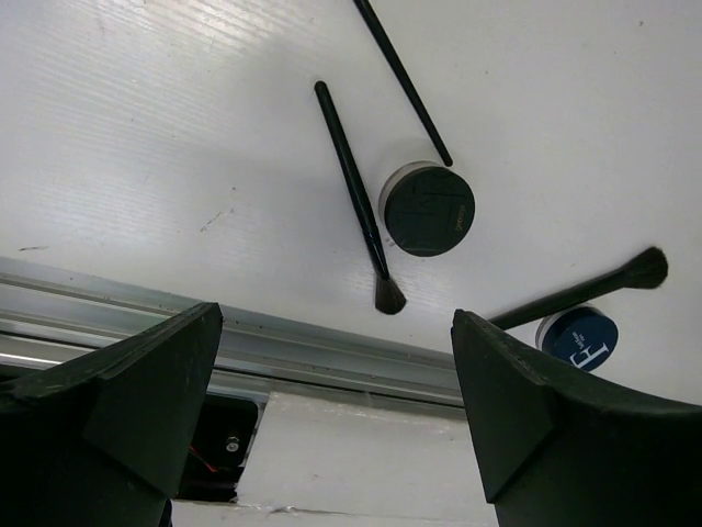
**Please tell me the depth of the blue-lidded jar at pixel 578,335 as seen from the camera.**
Looks like 364 mm.

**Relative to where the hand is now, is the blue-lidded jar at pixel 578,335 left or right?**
Right, I think.

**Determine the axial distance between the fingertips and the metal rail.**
About 103 mm along the axis.

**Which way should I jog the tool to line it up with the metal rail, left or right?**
Left!

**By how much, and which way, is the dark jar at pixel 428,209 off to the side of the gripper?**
56 mm to the right to line up with the dark jar at pixel 428,209.

